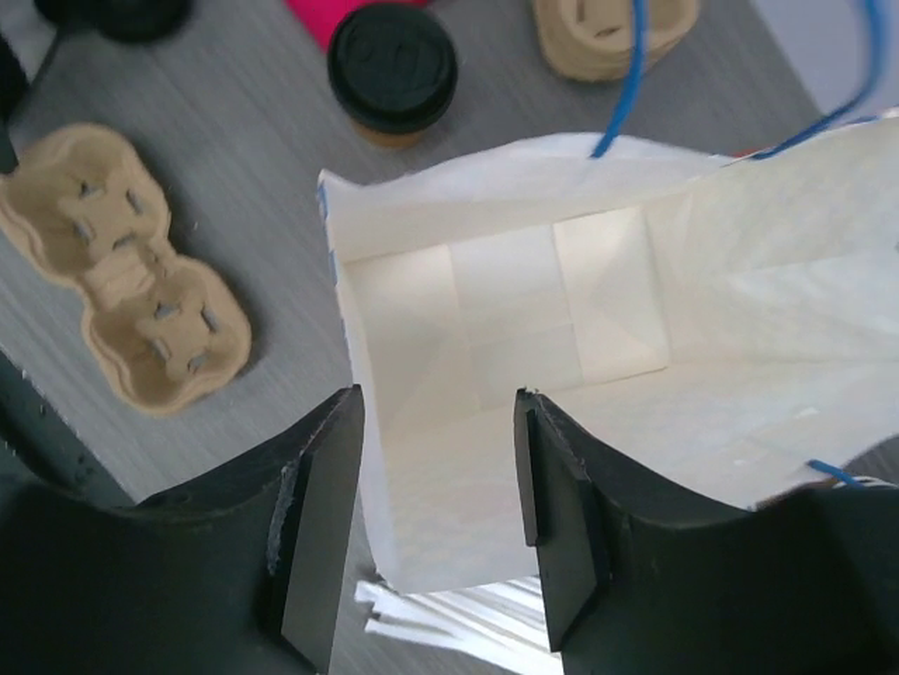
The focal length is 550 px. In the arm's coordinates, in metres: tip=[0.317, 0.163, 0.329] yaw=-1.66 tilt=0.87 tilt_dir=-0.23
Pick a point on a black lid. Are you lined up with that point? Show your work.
Black lid: at (391, 55)
Going straight down, the gripper lands at: (385, 353)
Offset right in the image: about -0.003 m
Offset up in the image: about 0.200 m
Image right, in the arm's axes = (cos(yaw), sin(yaw)) = (cos(-1.66), sin(-1.66)) = (-0.089, -0.996)
Image up, in the arm's axes = (-sin(yaw), cos(yaw)) = (0.996, -0.089)
Move = offset right * image right + offset up * image up = -0.003 * (-0.089, -0.996) + 0.200 * (0.996, -0.089) = (0.199, -0.015) m
Target = tip + move = (0.317, 0.163) + (0.199, -0.015) = (0.516, 0.148) m
Distance to move = sqrt(0.199^2 + (-0.015)^2) = 0.200 m
Lined up (within 0.02 m)? 0.200 >= 0.02, so no
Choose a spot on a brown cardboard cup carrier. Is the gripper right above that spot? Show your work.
Brown cardboard cup carrier: at (86, 214)
Going straight down, the gripper lands at: (385, 353)
Offset right in the image: about -0.234 m
Offset up in the image: about 0.110 m
Image right, in the arm's axes = (cos(yaw), sin(yaw)) = (cos(-1.66), sin(-1.66)) = (-0.089, -0.996)
Image up, in the arm's axes = (-sin(yaw), cos(yaw)) = (0.996, -0.089)
Move = offset right * image right + offset up * image up = -0.234 * (-0.089, -0.996) + 0.110 * (0.996, -0.089) = (0.130, 0.223) m
Target = tip + move = (0.317, 0.163) + (0.130, 0.223) = (0.447, 0.386) m
Distance to move = sqrt(0.130^2 + 0.223^2) = 0.258 m
Lined up (within 0.02 m)? 0.258 >= 0.02, so no
